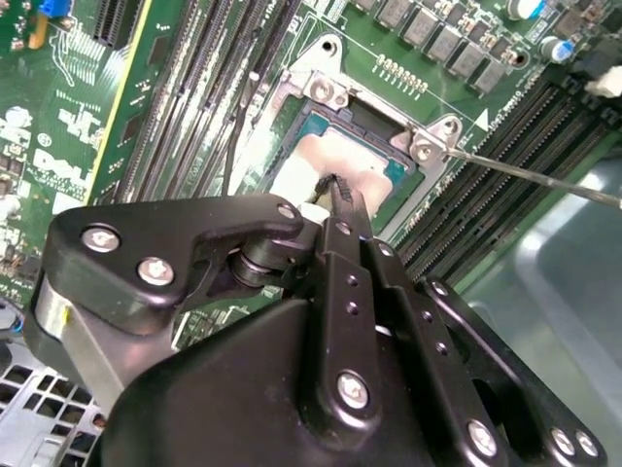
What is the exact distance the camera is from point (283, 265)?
11.5cm

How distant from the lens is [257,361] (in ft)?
0.23

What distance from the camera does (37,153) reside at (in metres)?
0.16

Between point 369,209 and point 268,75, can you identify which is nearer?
point 268,75

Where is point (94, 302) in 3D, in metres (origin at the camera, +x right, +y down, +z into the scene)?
(-0.039, 0.013, 0.069)

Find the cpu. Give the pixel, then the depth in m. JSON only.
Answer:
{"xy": [313, 157], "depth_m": 0.151}

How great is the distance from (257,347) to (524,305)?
0.14 meters

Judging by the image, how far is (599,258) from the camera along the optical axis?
14.7 cm

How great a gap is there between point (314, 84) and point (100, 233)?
95mm

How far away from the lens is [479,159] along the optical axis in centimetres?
13.2

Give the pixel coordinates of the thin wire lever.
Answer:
[530,175]

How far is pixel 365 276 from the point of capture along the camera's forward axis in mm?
101

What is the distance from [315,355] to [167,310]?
0.093ft

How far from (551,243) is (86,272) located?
178mm

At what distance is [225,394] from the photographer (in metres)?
0.06

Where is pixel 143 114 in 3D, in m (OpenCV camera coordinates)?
(-0.062, -0.043, 0.142)

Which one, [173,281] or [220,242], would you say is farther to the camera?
[220,242]

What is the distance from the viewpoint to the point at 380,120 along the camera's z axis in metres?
0.15

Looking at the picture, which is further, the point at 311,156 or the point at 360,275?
the point at 311,156
